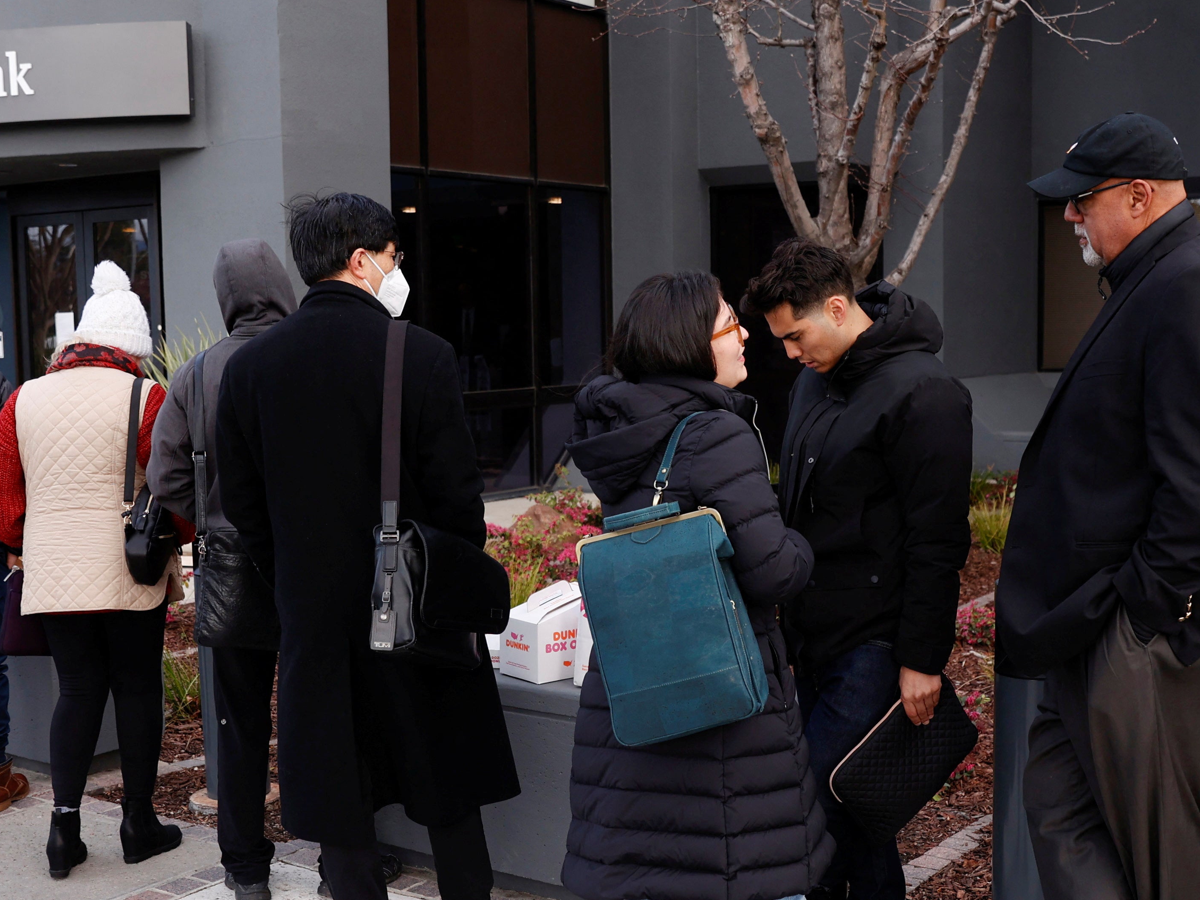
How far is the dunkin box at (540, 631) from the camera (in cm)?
495.3
